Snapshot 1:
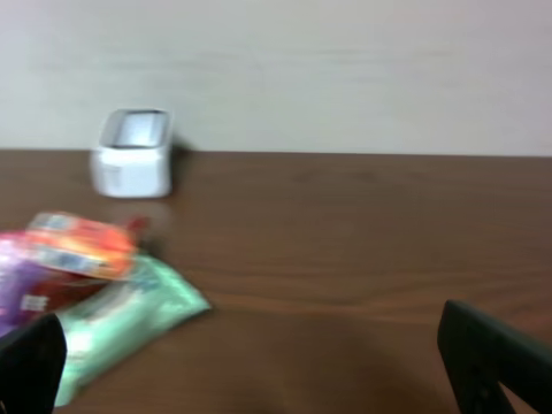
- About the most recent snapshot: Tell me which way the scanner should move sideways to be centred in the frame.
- right
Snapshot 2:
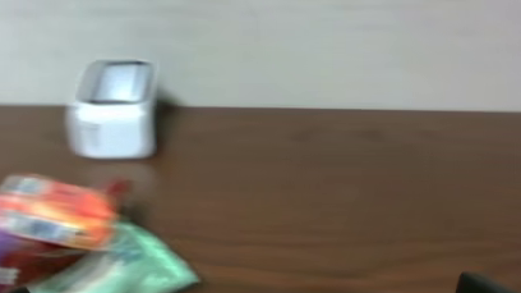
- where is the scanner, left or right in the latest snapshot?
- left
